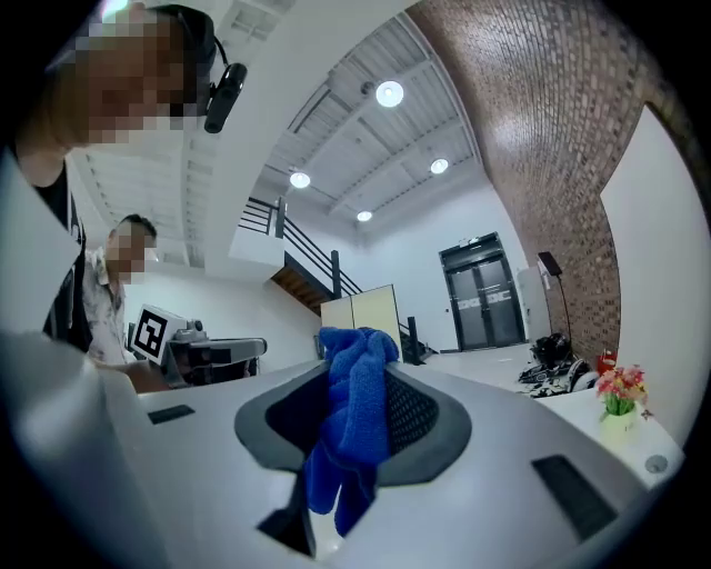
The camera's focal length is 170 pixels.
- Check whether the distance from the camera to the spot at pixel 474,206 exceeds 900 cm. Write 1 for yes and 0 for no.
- 0
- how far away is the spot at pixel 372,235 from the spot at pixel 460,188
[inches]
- 148.3 in.
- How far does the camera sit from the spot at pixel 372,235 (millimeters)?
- 6932 mm.
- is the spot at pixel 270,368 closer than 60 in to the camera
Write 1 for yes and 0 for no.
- 0
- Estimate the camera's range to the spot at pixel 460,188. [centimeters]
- 463.3 cm.
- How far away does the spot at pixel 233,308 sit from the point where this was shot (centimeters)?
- 340.1 cm.
